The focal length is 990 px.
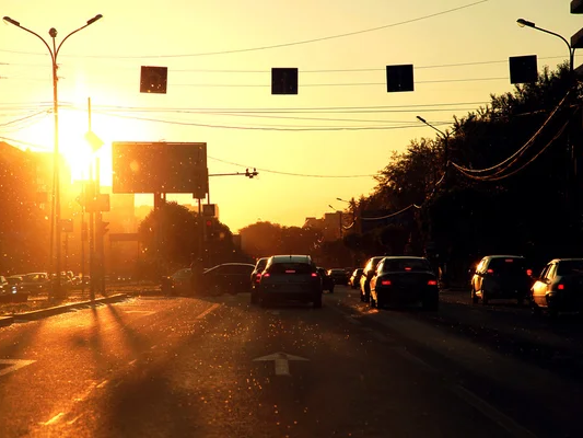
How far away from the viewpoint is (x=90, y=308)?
116 ft

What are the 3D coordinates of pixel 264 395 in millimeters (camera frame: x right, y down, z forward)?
(-298, 1925, 10780)

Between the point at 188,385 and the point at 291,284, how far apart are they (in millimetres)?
20693

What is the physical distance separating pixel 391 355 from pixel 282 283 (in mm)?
16810

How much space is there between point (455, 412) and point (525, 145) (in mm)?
43990

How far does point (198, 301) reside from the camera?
131ft

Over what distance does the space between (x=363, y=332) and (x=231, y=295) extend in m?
28.4

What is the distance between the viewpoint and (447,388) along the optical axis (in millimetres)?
11441

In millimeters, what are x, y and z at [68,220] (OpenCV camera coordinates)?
(-11373, 84, 50369)

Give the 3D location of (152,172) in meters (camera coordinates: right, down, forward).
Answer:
(-10.92, -3.66, 77.75)

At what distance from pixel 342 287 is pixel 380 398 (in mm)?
68074

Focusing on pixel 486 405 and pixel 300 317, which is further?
pixel 300 317

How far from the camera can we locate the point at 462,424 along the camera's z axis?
884cm

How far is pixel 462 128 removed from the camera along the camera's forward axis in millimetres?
77458

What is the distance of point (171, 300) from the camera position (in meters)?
42.0

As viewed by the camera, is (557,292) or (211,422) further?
(557,292)

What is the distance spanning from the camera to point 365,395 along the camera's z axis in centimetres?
1075

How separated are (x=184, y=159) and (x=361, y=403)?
68.7m

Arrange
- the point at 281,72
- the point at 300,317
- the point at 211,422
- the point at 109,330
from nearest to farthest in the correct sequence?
the point at 211,422
the point at 109,330
the point at 300,317
the point at 281,72

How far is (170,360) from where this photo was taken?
14.8 m

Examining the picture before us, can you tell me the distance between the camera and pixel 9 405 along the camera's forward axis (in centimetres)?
1019

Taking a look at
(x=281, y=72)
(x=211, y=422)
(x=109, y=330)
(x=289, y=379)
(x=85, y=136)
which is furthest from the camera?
(x=85, y=136)

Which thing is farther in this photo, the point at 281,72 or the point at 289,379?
the point at 281,72
